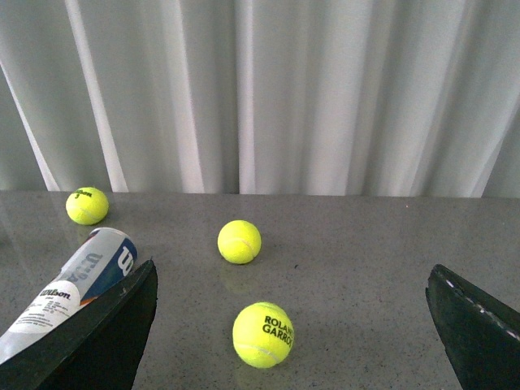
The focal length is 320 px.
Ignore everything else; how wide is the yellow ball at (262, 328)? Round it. 7 cm
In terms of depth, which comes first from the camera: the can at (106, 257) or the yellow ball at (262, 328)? The yellow ball
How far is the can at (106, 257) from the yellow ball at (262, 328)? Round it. 23 cm
